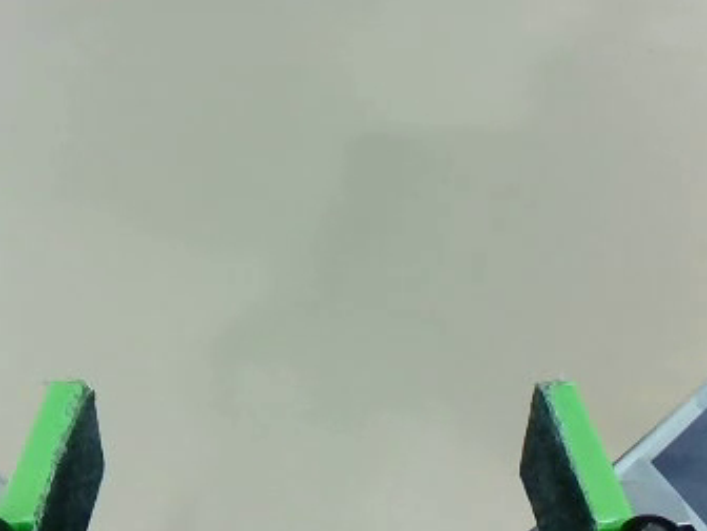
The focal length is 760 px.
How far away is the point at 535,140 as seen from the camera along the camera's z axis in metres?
0.35

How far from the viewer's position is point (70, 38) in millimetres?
299

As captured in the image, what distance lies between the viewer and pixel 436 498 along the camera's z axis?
1.353 feet

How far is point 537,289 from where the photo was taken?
0.38 meters

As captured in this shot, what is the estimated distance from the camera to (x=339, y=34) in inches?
12.66

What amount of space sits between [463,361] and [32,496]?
0.30 meters

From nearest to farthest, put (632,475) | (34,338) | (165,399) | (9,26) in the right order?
1. (9,26)
2. (34,338)
3. (165,399)
4. (632,475)

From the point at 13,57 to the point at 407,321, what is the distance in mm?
220

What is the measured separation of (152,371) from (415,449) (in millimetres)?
144

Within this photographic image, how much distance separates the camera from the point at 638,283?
392mm

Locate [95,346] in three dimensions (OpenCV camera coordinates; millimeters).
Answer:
(-121, 39, 346)

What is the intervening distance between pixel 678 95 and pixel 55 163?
305 millimetres

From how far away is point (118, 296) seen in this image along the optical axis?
340mm

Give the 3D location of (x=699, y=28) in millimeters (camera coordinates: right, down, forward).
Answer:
(180, -119, 353)

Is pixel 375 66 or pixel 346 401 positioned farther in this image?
pixel 346 401

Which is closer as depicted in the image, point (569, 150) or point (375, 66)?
point (375, 66)

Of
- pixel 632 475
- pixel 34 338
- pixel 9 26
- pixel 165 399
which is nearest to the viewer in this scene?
pixel 9 26

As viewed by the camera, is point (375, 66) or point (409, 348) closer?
point (375, 66)

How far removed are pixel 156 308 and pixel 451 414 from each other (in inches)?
6.36

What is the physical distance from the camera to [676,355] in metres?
0.41

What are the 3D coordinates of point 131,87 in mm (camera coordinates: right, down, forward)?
(-95, -76, 311)

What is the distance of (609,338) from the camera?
0.40m

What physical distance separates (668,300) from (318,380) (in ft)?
0.65
